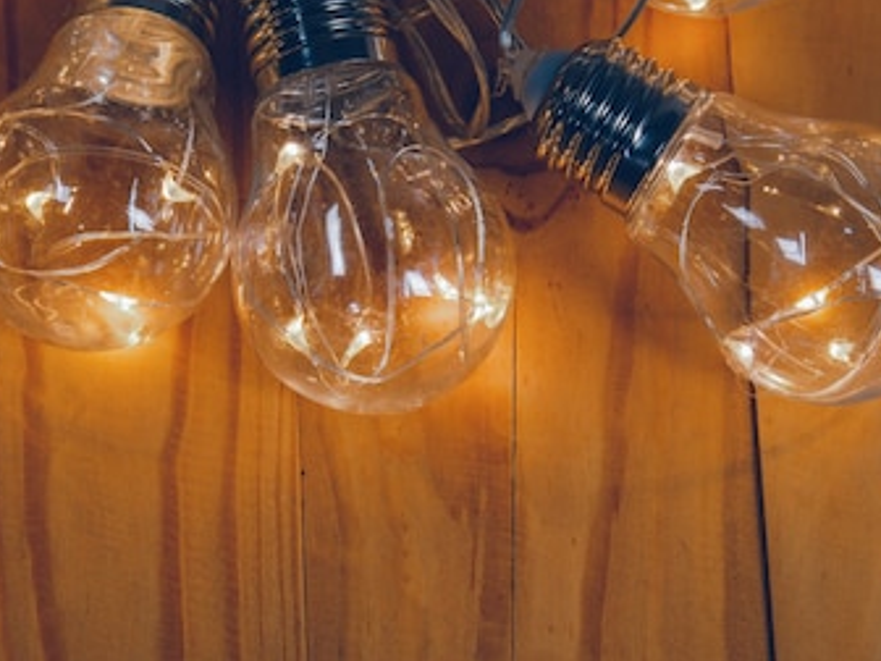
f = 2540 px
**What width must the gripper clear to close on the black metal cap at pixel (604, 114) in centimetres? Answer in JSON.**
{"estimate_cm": 2.8}

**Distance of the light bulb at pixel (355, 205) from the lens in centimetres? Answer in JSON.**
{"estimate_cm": 48.4}

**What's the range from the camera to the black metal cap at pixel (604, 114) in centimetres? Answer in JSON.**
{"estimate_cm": 49.7}

